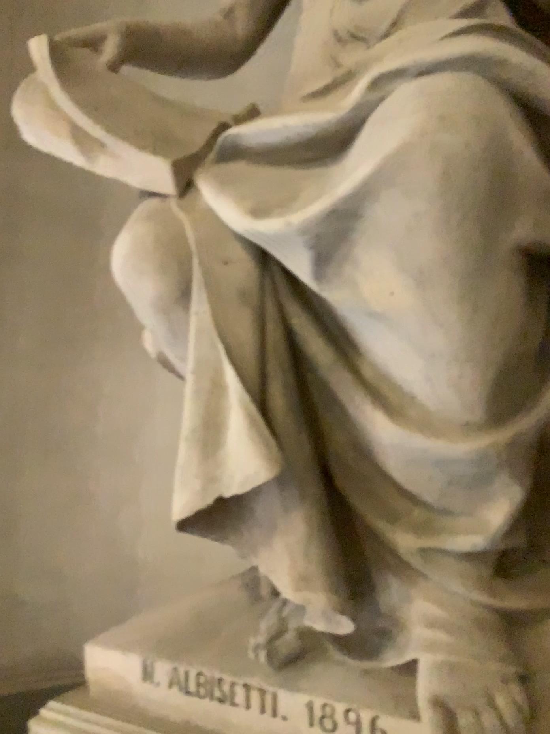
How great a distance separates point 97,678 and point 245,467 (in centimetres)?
85

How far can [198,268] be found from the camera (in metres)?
1.24

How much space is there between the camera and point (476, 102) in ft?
3.32

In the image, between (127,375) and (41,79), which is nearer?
(41,79)

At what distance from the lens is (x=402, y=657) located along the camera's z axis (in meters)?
1.25

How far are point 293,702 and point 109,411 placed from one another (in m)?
1.49

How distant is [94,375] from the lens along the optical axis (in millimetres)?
2497

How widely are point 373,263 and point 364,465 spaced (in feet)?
1.52

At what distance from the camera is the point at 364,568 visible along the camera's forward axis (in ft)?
4.55

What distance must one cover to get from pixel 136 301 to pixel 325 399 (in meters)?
0.46

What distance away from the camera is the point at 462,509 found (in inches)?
47.3

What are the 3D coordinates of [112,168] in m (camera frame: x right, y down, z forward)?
(-0.36, -0.45, 1.40)

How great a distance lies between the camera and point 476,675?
3.73 ft

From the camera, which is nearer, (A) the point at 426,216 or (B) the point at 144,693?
(A) the point at 426,216

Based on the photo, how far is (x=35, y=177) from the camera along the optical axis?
2.49m

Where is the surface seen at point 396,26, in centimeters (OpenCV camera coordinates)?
(31, -86, 156)

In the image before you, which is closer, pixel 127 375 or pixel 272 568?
pixel 272 568

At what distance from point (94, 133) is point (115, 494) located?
1.51 meters

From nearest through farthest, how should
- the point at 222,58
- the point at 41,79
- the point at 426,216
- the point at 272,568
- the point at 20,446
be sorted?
the point at 426,216 → the point at 272,568 → the point at 41,79 → the point at 222,58 → the point at 20,446

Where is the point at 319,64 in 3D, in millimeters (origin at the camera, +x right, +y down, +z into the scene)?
(124, -835, 1716)

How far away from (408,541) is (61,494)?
1613 mm

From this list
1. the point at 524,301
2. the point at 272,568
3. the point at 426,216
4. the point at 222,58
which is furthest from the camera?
the point at 222,58

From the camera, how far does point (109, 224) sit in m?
2.63
